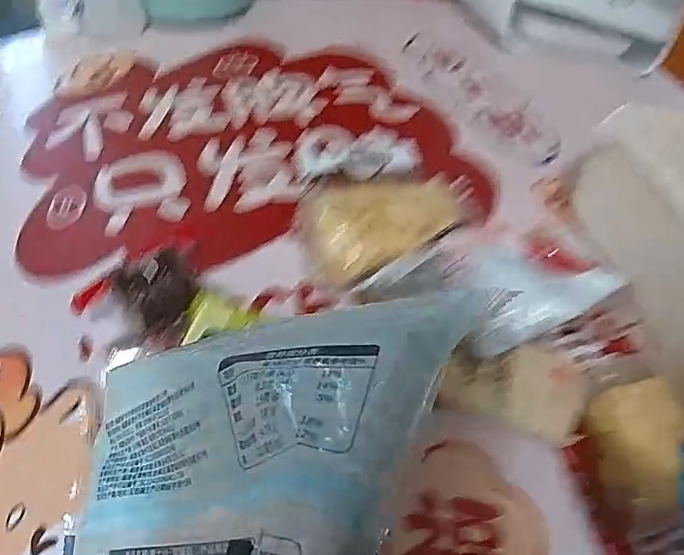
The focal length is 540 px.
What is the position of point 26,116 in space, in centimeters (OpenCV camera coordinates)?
(-25.0, -14.9, 38.4)

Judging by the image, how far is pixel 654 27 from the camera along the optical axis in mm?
516

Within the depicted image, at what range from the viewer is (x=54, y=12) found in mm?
460

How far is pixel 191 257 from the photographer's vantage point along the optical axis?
29.4 cm

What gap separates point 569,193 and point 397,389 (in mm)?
320

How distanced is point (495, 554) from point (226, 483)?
14.9 cm

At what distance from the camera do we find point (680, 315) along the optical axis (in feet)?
0.897

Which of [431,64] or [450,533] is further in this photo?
[431,64]

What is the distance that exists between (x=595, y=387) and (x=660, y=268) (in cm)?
8.6

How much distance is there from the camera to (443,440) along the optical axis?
0.240 m

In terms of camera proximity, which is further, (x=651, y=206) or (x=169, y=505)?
(x=651, y=206)

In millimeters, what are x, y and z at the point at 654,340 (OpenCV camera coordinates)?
(196, 27, 299)

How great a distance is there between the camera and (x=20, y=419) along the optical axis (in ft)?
0.717

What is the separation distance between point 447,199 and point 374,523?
0.233 m

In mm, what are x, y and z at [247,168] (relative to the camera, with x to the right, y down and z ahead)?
(-60, -73, 350)

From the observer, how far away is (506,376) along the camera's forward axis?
0.826 feet

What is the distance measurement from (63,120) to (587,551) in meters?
0.451

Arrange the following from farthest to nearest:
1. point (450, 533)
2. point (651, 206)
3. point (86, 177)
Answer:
point (86, 177), point (651, 206), point (450, 533)

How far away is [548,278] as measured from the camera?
8.37 inches

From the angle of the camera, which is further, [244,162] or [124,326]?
[244,162]

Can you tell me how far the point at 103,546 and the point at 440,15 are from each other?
2.105ft

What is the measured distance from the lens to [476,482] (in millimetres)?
229

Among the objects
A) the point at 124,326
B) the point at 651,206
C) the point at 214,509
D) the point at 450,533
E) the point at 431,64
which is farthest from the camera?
the point at 431,64
